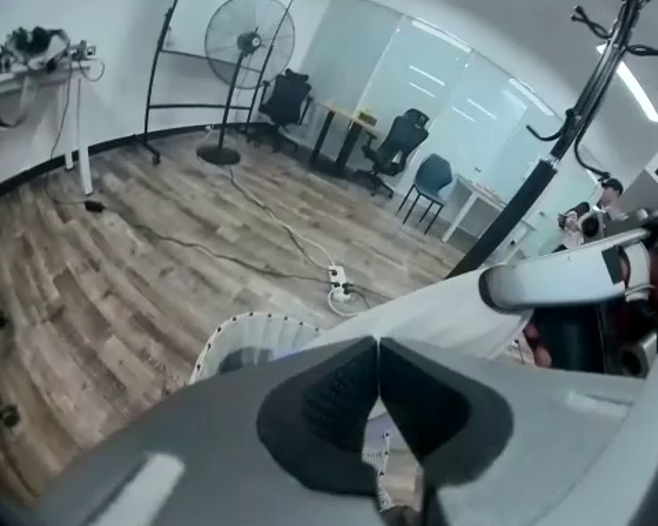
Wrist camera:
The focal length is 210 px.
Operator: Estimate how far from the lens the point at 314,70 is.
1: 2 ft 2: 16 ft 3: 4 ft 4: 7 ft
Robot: 4
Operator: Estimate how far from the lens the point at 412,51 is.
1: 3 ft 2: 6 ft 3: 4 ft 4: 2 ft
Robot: 2
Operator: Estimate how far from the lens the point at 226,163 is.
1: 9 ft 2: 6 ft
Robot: 2
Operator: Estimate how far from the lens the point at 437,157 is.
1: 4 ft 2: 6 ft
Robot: 2
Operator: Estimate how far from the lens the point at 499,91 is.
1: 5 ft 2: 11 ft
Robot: 1
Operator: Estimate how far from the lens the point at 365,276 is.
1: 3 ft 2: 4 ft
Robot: 2
